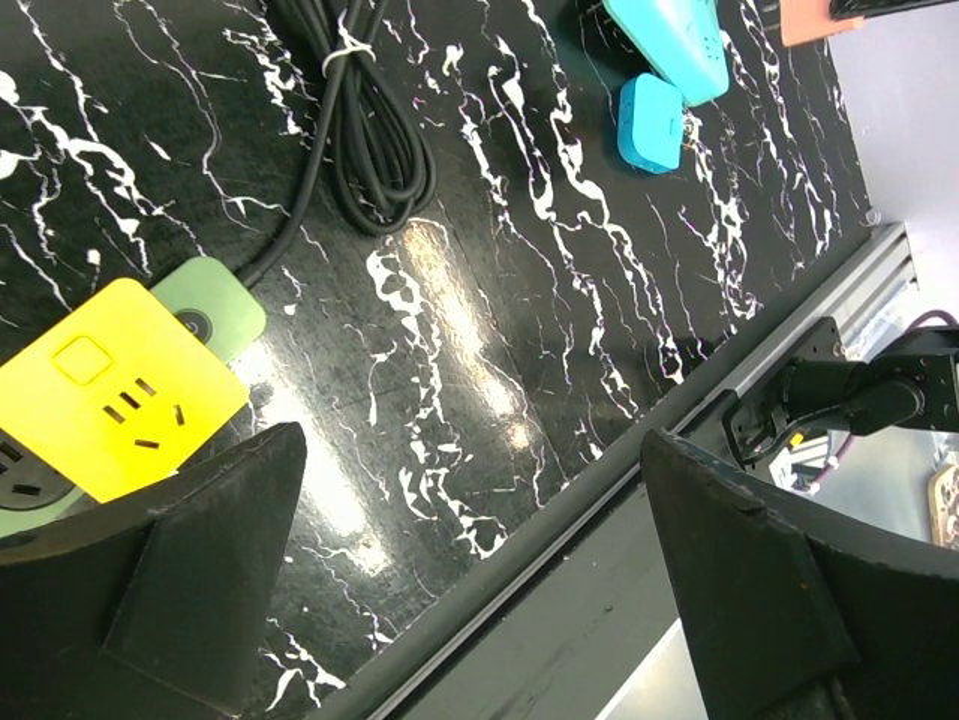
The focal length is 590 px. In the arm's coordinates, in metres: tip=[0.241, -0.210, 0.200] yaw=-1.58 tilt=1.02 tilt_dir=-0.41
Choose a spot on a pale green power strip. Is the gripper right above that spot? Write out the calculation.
Pale green power strip: pixel (201, 291)
Going straight down, the gripper lands at: (283, 411)
Offset right in the picture ~ -0.046 m
Offset up in the picture ~ 0.055 m
Picture right, in the arm's axes = (cos(yaw), sin(yaw)) = (cos(-1.58), sin(-1.58)) = (-0.009, -1.000)
Picture up, in the arm's axes = (-sin(yaw), cos(yaw)) = (1.000, -0.009)
Move = offset right * picture right + offset up * picture up = -0.046 * (-0.009, -1.000) + 0.055 * (1.000, -0.009) = (0.055, 0.046) m
Goal = tip + move = (0.241, -0.210) + (0.055, 0.046) = (0.296, -0.164) m
Distance to move = sqrt(0.055**2 + 0.046**2) = 0.072 m
Lined up (within 0.02 m)? 0.072 >= 0.02, so no
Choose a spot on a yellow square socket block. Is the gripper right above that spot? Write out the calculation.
Yellow square socket block: pixel (117, 393)
Going straight down, the gripper lands at: (283, 411)
Offset right in the picture ~ -0.077 m
Offset up in the picture ~ 0.010 m
Picture right, in the arm's axes = (cos(yaw), sin(yaw)) = (cos(-1.58), sin(-1.58)) = (-0.009, -1.000)
Picture up, in the arm's axes = (-sin(yaw), cos(yaw)) = (1.000, -0.009)
Move = offset right * picture right + offset up * picture up = -0.077 * (-0.009, -1.000) + 0.010 * (1.000, -0.009) = (0.011, 0.077) m
Goal = tip + move = (0.241, -0.210) + (0.011, 0.077) = (0.252, -0.133) m
Distance to move = sqrt(0.011**2 + 0.077**2) = 0.078 m
Lined up (within 0.02 m)? 0.078 >= 0.02, so no
